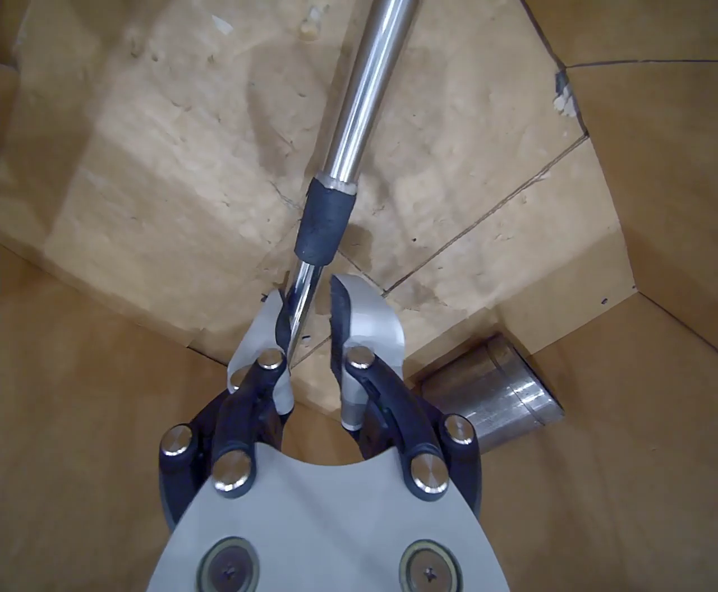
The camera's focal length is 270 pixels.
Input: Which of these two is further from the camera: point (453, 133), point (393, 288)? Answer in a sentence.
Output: Looking at point (453, 133) and point (393, 288), the one further back is point (393, 288).
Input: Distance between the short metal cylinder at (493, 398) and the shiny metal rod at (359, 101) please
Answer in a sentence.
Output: From the short metal cylinder at (493, 398) to the shiny metal rod at (359, 101) it is 15.3 cm.
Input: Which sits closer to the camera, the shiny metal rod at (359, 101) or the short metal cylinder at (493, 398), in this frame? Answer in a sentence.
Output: Comparing how far the shiny metal rod at (359, 101) and the short metal cylinder at (493, 398) are from the camera, the nearer is the shiny metal rod.
